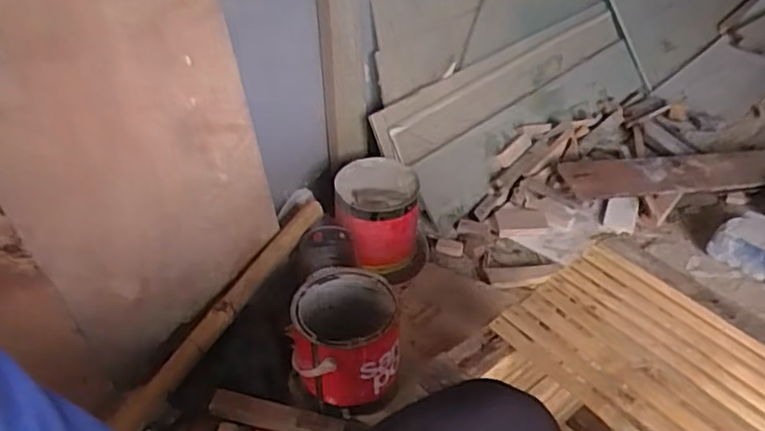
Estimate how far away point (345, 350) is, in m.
0.87
